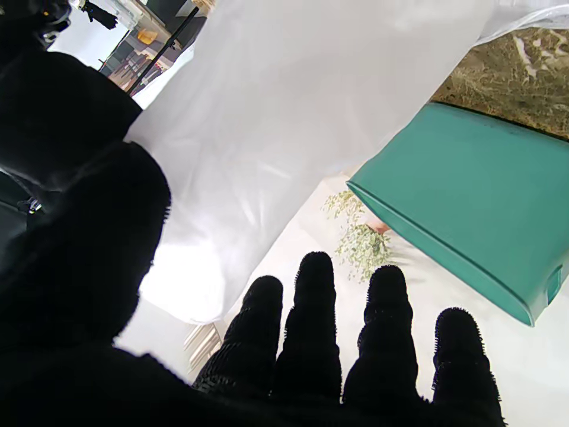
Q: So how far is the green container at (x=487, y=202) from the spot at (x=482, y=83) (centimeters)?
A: Close to 11.6 cm.
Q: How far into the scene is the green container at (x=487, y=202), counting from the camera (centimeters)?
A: 30.5 cm from the camera.
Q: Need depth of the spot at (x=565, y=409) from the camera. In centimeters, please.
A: It's about 43.7 cm away.
